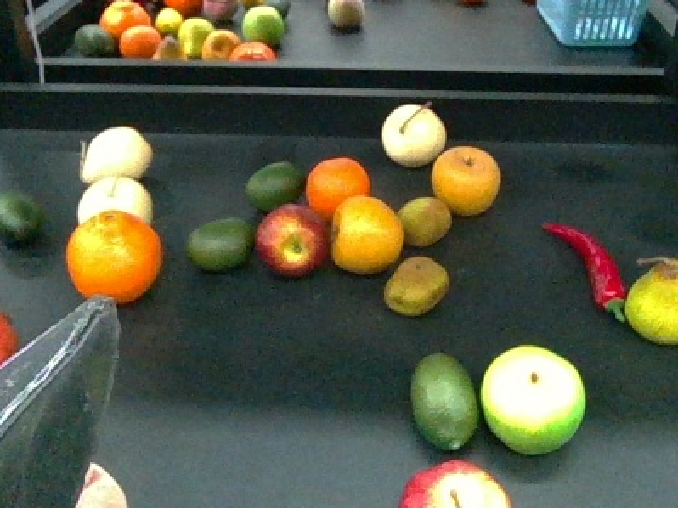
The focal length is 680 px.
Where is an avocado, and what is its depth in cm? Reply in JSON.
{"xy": [444, 400], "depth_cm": 56.1}
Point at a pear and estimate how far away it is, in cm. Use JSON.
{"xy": [666, 303], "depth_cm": 64.2}
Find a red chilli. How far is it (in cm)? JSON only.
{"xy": [587, 259], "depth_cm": 76.1}
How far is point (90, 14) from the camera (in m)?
1.495
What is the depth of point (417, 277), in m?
0.702
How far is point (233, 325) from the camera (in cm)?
70.2
